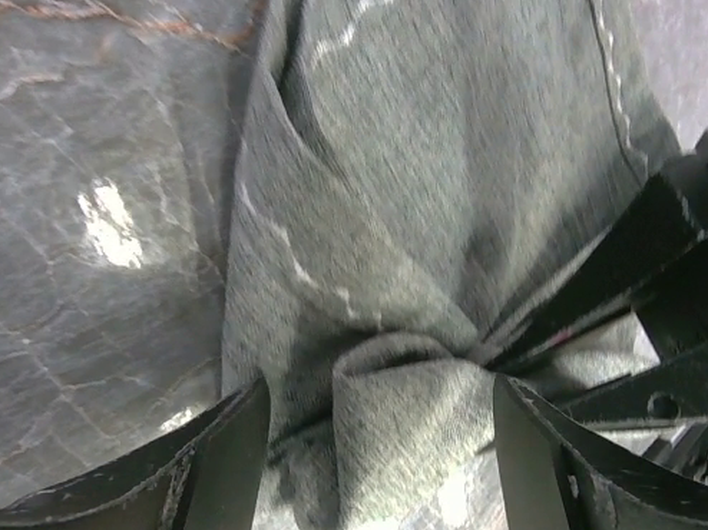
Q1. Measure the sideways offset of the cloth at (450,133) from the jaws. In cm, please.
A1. right: 2.5 cm

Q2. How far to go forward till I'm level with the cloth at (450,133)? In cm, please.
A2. approx. 9.8 cm

